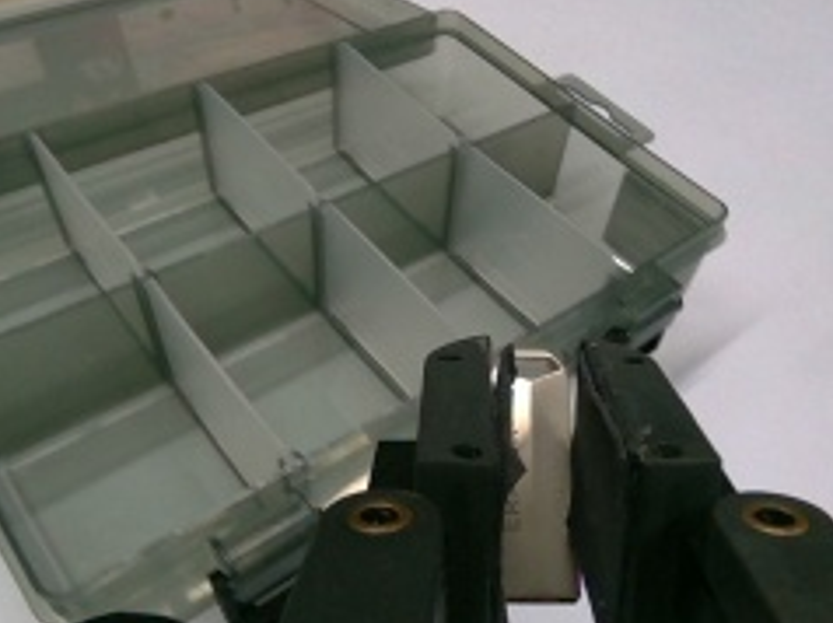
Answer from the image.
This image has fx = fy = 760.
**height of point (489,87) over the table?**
about 2.9 cm

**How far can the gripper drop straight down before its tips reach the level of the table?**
about 8.4 cm

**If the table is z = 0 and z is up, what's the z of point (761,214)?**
about 0.0 cm

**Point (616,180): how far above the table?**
about 2.8 cm

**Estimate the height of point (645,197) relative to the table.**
about 3.0 cm

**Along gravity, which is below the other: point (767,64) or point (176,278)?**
point (767,64)

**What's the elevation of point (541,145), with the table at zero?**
about 3.1 cm

